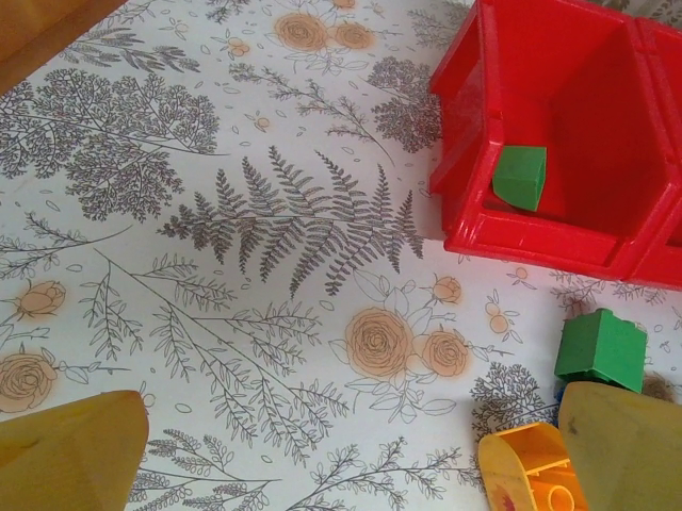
Which side of the red containers seen at <554, 228> do I nudge, right or left, so it ends up closer to the middle of the image?
Right
Should the camera pan left to bring the green lego seen at <521, 176> to the centre of the shot?
No
